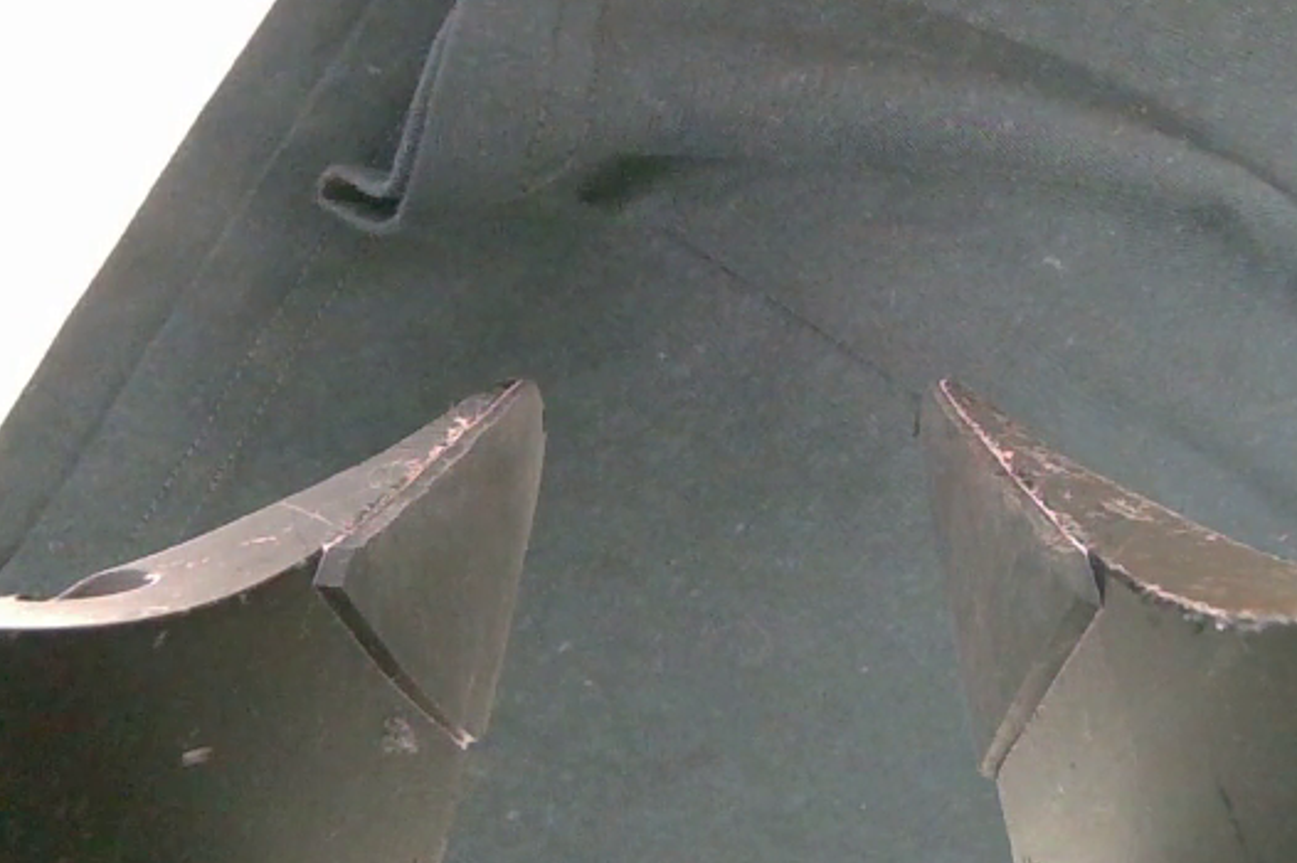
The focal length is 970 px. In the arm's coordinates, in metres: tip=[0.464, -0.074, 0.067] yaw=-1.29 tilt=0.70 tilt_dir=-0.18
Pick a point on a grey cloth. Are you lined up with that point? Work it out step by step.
Grey cloth: pixel (763, 62)
Going straight down, the gripper lands at: (646, 308)
Gap right in the picture ≈ 0.024 m
Gap up in the picture ≈ 0.048 m
Picture right, in the arm's axes = (cos(yaw), sin(yaw)) = (cos(-1.29), sin(-1.29)) = (0.277, -0.961)
Picture up, in the arm's axes = (-sin(yaw), cos(yaw)) = (0.961, 0.277)
Move = gap right × picture right + gap up × picture up = 0.024 × (0.277, -0.961) + 0.048 × (0.961, 0.277) = (0.053, -0.010) m
Target = tip + move = (0.464, -0.074) + (0.053, -0.010) = (0.517, -0.084) m
Distance to move = √(0.053² + (-0.010)²) = 0.054 m
Lined up (within 0.02 m)? 0.054 ≥ 0.02, so no
